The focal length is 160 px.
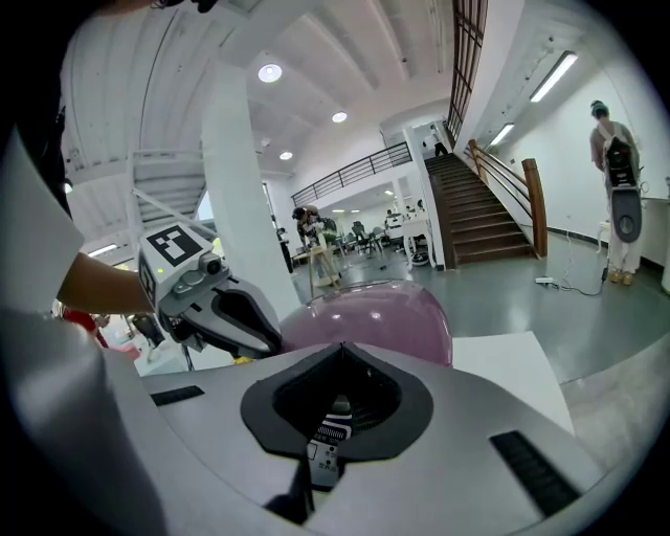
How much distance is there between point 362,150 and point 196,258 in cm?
730.5

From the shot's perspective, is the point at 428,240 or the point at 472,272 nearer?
the point at 472,272

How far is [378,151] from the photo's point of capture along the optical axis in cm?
545.9

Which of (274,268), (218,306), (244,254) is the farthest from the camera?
(274,268)

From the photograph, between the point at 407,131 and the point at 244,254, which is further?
the point at 407,131

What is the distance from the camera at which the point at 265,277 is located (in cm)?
77.6

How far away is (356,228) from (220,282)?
17.143 ft

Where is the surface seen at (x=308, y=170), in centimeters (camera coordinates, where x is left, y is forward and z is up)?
(162.2, 672.0, 455.2)

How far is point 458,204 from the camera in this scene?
2578mm

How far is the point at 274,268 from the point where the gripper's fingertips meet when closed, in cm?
80.5

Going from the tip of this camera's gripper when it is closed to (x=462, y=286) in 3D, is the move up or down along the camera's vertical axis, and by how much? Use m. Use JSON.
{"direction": "down", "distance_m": 0.169}

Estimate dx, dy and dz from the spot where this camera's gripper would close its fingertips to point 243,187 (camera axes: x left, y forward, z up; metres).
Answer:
(0.510, 0.590, 0.462)

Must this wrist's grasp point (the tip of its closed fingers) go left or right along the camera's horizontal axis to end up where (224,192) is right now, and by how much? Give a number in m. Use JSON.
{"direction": "left", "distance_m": 0.567}

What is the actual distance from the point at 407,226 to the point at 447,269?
0.86 metres

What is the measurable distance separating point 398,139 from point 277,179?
570.9 cm

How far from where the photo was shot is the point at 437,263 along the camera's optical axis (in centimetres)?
205.2

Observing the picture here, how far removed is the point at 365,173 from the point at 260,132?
4.30 meters

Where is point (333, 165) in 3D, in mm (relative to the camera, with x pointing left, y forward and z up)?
(403, 6261, 4413)

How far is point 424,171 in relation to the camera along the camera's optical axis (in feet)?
5.68

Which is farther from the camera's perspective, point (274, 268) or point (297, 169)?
point (297, 169)

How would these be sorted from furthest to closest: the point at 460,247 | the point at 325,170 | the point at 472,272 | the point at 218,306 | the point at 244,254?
the point at 325,170 → the point at 460,247 → the point at 472,272 → the point at 244,254 → the point at 218,306

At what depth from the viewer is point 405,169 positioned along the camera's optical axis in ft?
16.35

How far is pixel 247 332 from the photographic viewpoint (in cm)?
14.2

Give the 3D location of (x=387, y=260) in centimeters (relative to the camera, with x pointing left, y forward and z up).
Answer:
(-103.9, 354.5, 13.9)

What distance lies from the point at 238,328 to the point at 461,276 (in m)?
2.19

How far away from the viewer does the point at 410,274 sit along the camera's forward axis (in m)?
2.27

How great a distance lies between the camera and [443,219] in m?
1.81
